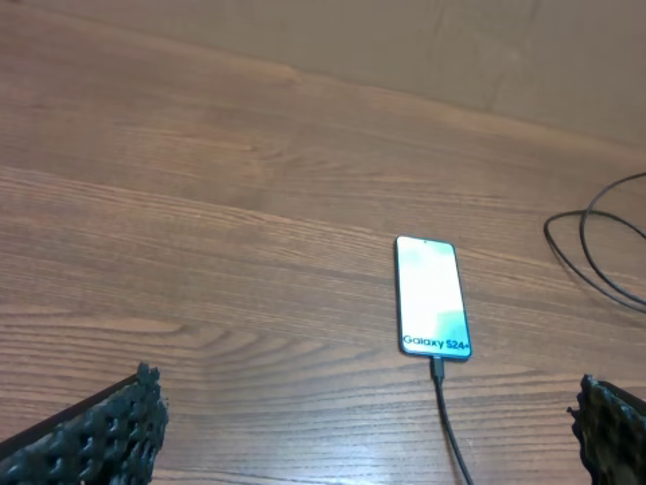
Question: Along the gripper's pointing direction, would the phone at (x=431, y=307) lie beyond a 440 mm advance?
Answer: No.

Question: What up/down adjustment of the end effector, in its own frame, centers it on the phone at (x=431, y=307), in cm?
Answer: Down 19.7 cm.

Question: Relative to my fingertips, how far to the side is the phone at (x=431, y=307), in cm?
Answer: Right 6.1 cm.

